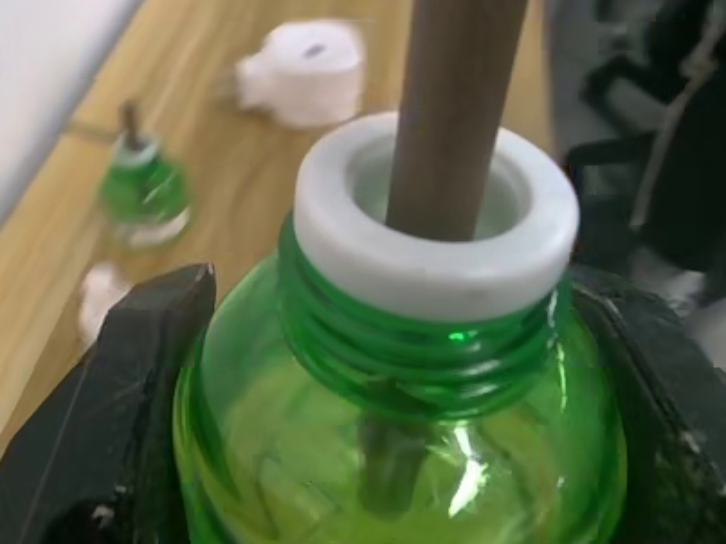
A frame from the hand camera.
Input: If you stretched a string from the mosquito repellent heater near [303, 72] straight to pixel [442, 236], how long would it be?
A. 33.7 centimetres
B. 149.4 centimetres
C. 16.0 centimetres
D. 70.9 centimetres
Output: A. 33.7 centimetres
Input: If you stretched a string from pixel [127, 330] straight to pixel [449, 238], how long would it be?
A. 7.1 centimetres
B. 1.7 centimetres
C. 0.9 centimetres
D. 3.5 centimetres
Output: D. 3.5 centimetres
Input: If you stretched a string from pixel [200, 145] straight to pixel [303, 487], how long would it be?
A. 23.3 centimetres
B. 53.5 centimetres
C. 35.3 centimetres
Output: C. 35.3 centimetres
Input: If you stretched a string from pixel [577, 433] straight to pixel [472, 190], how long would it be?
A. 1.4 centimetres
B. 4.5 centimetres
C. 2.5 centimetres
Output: C. 2.5 centimetres
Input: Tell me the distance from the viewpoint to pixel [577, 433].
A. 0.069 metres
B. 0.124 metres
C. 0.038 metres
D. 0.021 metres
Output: A. 0.069 metres
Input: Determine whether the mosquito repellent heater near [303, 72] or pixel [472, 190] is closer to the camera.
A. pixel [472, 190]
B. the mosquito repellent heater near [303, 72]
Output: A. pixel [472, 190]
